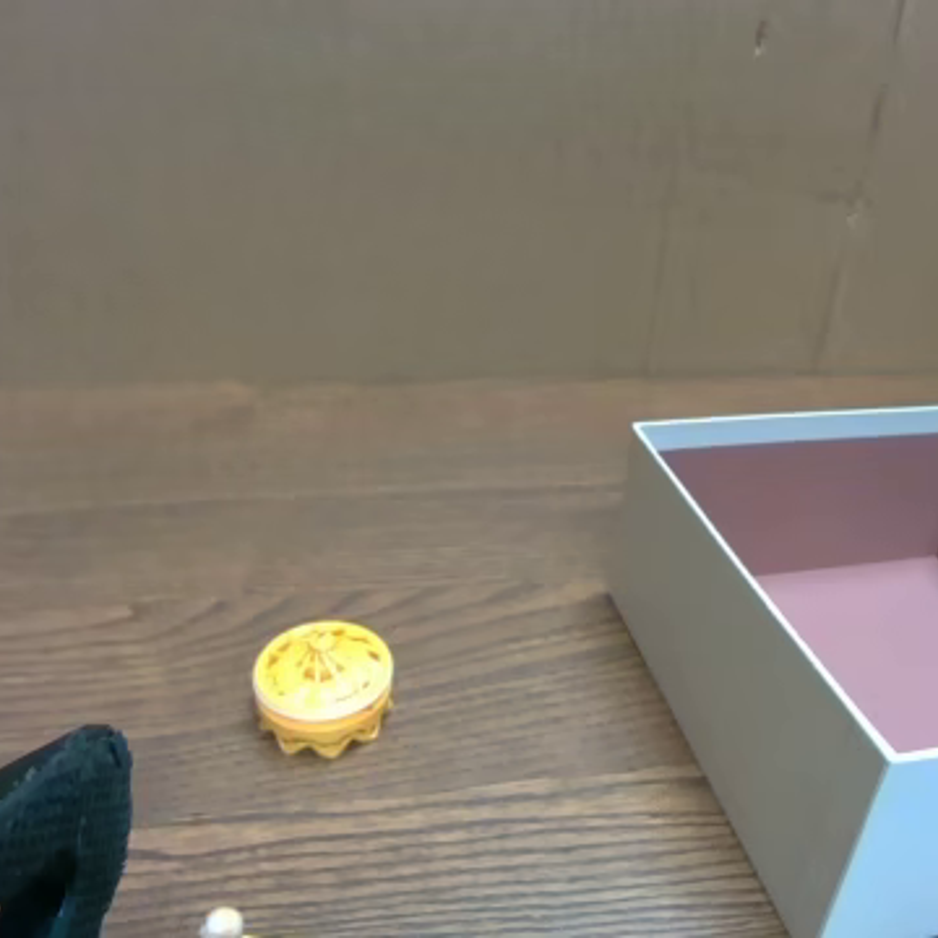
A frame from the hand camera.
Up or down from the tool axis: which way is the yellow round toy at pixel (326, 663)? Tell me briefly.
It's down.
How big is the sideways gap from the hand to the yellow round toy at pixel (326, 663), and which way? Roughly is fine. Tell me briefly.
Best guess: 82 mm to the left.
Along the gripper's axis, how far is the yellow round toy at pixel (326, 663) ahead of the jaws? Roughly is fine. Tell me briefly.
Close to 183 mm.
